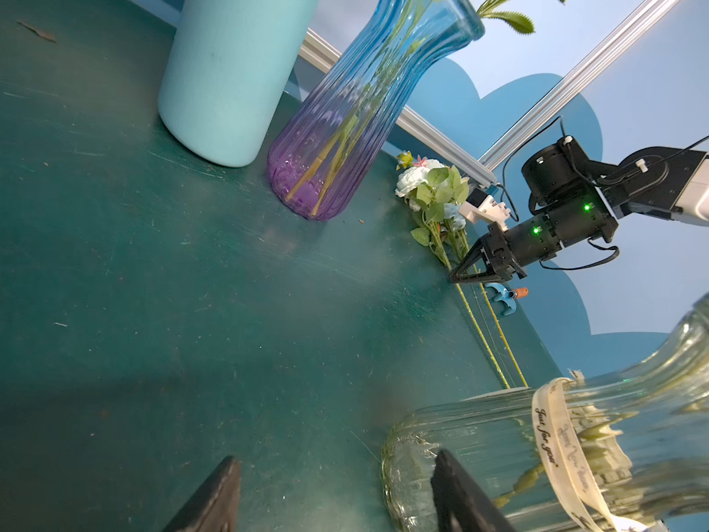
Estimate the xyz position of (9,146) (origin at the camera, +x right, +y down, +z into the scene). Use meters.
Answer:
(-0.213, -0.069, 0.175)

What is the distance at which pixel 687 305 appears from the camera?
1.777ft

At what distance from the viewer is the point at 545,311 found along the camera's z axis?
0.679 metres

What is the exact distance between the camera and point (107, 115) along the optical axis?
0.762 feet

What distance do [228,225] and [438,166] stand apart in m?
0.395

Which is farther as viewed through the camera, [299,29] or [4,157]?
[299,29]

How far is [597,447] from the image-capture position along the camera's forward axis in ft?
0.488

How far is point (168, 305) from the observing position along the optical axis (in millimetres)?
186

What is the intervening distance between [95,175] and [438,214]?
17.94 inches

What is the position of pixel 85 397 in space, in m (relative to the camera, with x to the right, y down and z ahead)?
(-0.135, 0.061, 0.137)

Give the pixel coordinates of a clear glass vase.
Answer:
(608, 442)

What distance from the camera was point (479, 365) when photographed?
41.0 centimetres

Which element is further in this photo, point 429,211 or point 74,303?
point 429,211

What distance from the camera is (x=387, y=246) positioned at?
16.43 inches

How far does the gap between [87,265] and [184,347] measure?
0.235 feet

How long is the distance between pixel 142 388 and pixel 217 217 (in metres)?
0.139

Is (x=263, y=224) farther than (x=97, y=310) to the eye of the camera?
Yes

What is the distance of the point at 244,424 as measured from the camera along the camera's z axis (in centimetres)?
17.8
